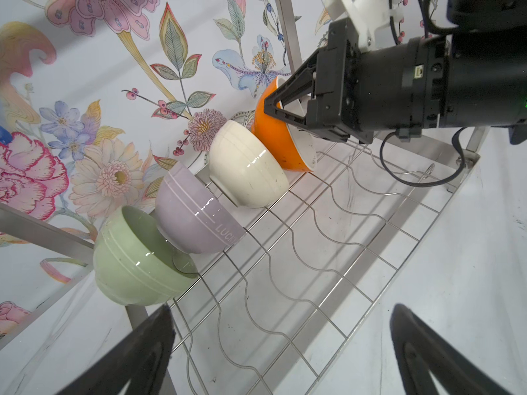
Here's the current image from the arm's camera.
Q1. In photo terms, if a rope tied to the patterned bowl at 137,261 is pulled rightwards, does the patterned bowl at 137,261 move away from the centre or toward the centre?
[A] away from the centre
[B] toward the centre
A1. [B] toward the centre

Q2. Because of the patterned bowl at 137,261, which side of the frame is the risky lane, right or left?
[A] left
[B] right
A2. [A] left

